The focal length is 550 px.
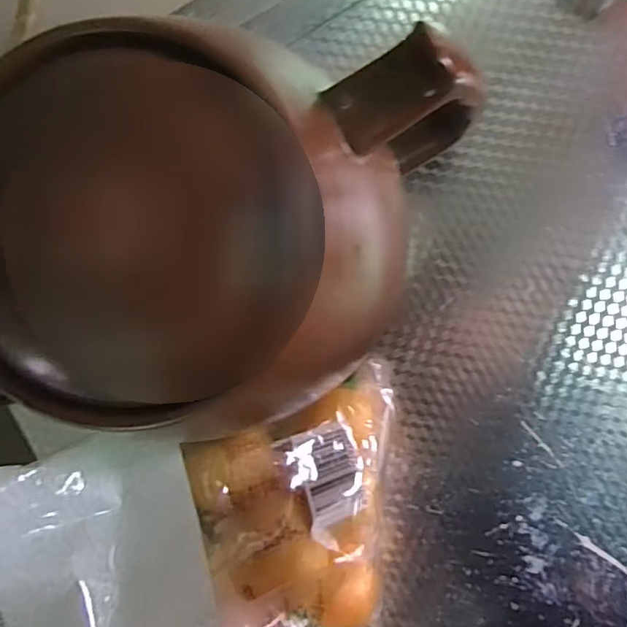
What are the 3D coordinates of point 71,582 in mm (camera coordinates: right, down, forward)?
(-114, 131, 306)

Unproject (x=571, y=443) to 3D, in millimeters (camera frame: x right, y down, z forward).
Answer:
(202, 99, 399)

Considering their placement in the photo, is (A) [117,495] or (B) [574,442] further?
(B) [574,442]

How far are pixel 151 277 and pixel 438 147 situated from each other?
19.6 cm

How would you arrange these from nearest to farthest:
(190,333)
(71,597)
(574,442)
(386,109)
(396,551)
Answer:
(386,109) → (71,597) → (190,333) → (574,442) → (396,551)

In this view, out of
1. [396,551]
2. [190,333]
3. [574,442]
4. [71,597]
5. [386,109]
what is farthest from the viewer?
[396,551]

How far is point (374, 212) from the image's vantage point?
0.31 metres

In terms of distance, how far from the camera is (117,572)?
0.32 metres

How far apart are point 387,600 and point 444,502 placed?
8.8cm

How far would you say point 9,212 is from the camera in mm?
278

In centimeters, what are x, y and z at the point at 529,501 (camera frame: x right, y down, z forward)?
(17.1, 14.4, 41.0)

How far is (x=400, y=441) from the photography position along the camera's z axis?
42.9cm

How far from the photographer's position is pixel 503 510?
0.42 metres

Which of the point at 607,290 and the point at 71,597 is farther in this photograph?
the point at 607,290

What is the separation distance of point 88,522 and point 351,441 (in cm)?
15.1

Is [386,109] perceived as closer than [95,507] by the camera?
Yes

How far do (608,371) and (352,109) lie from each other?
0.936ft

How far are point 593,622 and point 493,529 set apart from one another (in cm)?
10.5

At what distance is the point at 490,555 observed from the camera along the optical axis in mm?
423

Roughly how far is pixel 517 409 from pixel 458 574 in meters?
0.14

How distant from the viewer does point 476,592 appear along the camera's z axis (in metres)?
0.43

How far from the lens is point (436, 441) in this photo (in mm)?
425

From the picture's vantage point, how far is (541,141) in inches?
14.90
